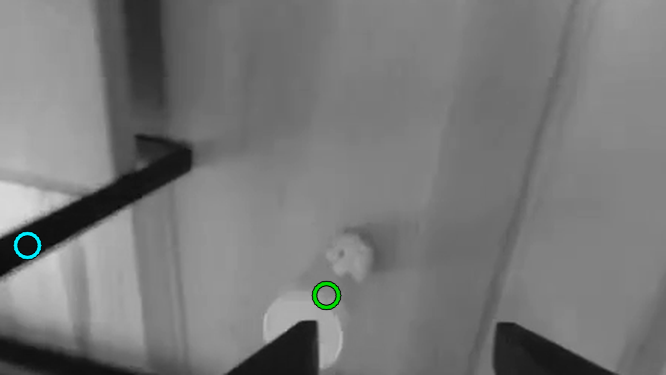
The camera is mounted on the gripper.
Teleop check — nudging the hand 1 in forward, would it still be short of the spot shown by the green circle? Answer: Yes.
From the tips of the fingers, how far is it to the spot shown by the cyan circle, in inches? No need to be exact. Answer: 4 in.
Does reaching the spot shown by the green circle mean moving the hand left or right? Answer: Left.
